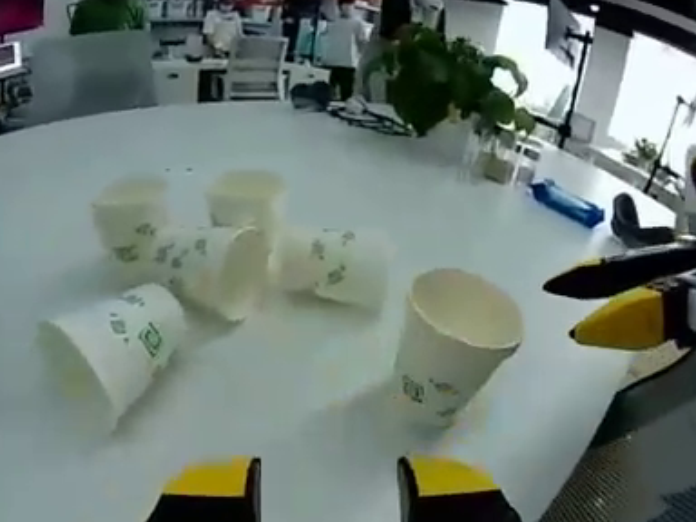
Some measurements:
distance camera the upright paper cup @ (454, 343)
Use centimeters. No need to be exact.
18 centimetres.
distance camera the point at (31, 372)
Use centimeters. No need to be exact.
20 centimetres.
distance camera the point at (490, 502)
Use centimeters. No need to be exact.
7 centimetres.
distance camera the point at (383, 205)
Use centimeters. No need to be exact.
54 centimetres.
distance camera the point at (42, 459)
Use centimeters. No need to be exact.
15 centimetres.
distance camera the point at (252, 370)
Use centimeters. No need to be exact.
26 centimetres.
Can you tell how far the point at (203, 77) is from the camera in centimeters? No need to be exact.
267 centimetres.
